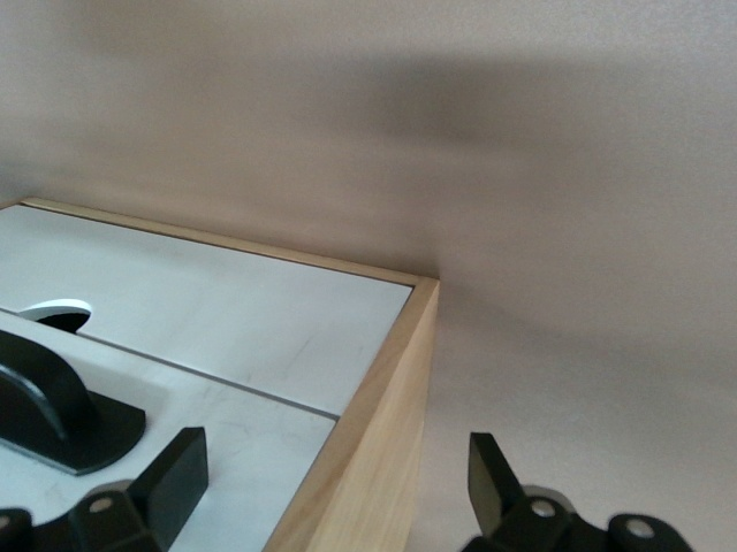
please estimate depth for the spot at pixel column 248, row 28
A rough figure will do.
Estimated at 22 centimetres.
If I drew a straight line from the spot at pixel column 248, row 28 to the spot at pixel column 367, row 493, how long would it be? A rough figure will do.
They're about 23 centimetres apart.
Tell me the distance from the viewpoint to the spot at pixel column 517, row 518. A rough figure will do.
I'd say 10 centimetres.
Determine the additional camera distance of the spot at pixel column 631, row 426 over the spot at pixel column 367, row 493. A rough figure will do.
About 7 centimetres further away.
